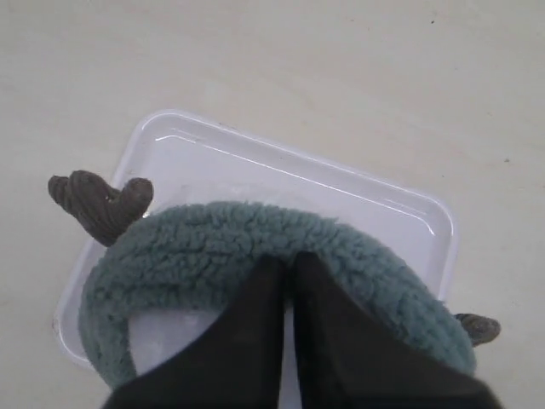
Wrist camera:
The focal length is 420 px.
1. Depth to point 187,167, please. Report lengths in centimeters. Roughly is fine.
around 33cm
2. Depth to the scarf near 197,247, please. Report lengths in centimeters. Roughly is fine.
around 12cm
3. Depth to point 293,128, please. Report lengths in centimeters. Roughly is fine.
around 34cm
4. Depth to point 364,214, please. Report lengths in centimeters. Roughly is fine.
around 33cm
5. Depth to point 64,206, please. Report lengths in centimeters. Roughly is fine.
around 19cm
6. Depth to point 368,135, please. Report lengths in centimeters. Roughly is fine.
around 34cm
